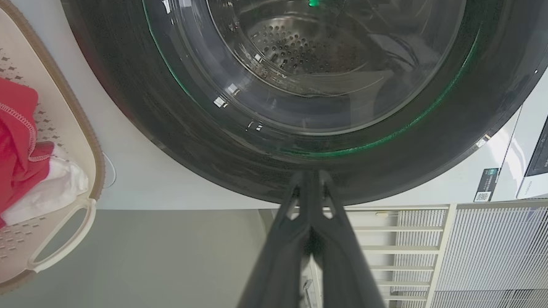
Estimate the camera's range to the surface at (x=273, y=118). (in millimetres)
397 millimetres from the camera.
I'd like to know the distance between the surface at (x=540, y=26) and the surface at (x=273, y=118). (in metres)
About 0.298 metres apart.
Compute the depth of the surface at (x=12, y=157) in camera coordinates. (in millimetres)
346 millimetres, roughly.
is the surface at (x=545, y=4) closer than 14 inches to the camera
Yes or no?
yes
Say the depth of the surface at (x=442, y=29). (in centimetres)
Roughly 29.3 centimetres from the viewpoint.
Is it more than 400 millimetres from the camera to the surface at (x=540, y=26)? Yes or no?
no
